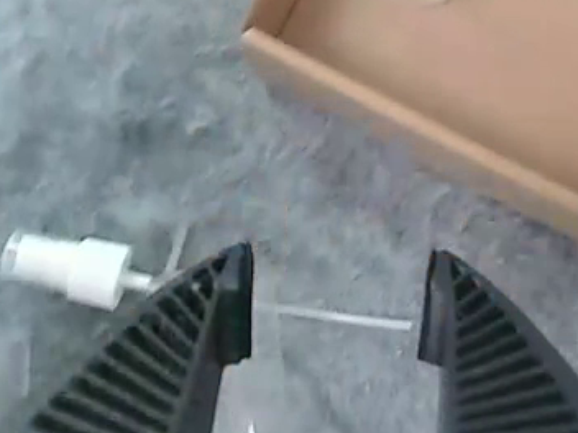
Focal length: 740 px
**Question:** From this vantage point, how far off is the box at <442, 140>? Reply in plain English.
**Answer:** The box at <442, 140> lies at roughly 12.0 in from the camera.

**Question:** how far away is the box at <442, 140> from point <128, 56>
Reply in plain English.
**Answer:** The 3D distance between point <128, 56> and the box at <442, 140> comes to 6.4 in.

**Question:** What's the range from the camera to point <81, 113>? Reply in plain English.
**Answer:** Relative to the camera, point <81, 113> sits at a depth of 14.3 in.

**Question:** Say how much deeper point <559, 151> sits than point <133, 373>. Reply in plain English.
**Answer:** Along the optical axis, point <559, 151> lies beyond point <133, 373> by 10.0 in.

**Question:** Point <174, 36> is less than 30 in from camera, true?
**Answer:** yep

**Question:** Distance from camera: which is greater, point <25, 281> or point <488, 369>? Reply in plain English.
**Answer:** Of point <25, 281> and point <488, 369>, the camera is farther from point <25, 281>.

